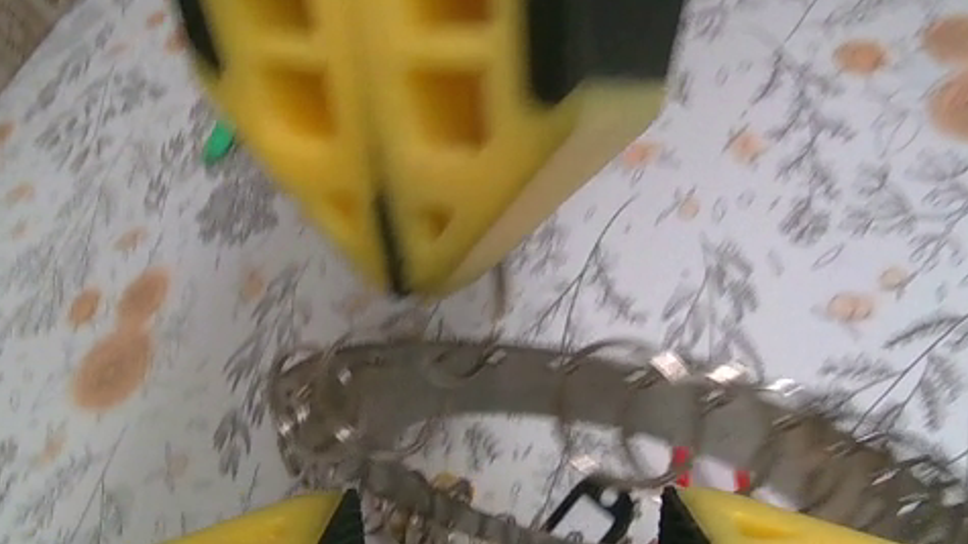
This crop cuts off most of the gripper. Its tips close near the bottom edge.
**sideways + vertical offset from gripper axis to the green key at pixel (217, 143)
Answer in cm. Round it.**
left: 17 centimeters / down: 8 centimeters

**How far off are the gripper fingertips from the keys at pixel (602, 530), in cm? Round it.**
18 centimeters

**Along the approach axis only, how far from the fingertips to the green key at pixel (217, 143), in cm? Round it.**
37 centimeters

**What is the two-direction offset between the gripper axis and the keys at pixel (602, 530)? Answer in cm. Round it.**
right: 3 centimeters / down: 13 centimeters

